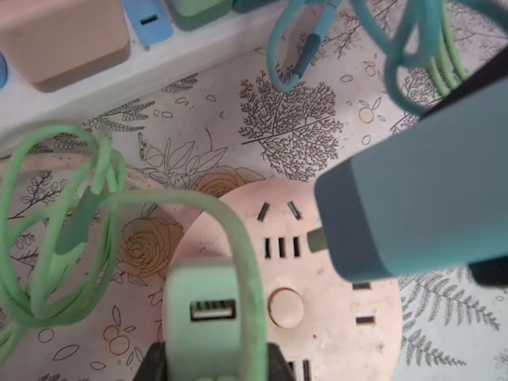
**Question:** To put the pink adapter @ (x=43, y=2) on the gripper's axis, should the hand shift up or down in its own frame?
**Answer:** up

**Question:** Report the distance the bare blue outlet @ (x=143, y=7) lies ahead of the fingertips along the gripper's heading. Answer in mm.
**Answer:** 98 mm

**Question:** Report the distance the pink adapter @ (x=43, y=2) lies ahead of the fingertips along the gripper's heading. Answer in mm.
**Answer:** 40 mm

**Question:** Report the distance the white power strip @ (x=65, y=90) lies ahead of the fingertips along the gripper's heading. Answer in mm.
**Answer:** 72 mm

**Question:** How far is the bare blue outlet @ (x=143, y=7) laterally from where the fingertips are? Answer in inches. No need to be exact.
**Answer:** 1 in left

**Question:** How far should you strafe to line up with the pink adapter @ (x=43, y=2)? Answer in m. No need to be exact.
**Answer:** 0.05 m left

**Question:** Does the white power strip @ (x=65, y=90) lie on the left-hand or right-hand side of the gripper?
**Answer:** left

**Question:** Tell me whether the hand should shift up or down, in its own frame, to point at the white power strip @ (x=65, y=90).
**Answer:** up

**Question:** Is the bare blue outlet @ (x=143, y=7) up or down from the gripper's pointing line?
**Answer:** up

